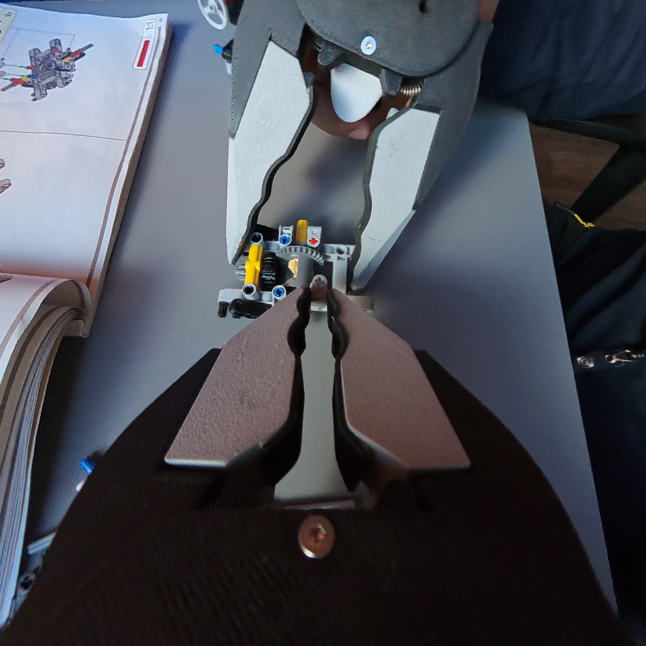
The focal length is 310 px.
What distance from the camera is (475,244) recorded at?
0.704 feet

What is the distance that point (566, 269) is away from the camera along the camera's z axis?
323 mm

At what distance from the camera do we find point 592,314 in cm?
24.7

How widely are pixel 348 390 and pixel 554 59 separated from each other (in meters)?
0.28

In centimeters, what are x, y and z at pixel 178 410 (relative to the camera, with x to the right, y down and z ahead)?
(-3.6, 2.1, 7.5)

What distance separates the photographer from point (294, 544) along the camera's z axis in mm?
49

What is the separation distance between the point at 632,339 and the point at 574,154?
4.825 feet

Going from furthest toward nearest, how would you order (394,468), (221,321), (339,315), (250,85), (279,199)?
(279,199)
(221,321)
(250,85)
(339,315)
(394,468)

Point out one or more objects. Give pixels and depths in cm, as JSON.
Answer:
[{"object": "white trigger", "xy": [354, 92], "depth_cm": 15.1}, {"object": "copper-toned screw", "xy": [316, 536], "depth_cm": 5.3}, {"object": "coiled spring", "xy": [410, 89], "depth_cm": 13.8}]

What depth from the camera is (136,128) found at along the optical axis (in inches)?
8.39

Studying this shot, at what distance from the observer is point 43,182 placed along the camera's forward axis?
0.636 ft

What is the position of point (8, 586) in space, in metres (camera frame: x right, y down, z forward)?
(-0.134, 0.112, 0.130)

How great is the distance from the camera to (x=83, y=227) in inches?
7.33

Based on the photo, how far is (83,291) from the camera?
16.8 centimetres

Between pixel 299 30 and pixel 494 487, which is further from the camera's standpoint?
pixel 299 30

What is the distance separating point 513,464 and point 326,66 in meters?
0.16

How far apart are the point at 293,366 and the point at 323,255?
0.338 feet

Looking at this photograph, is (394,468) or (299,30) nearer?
(394,468)
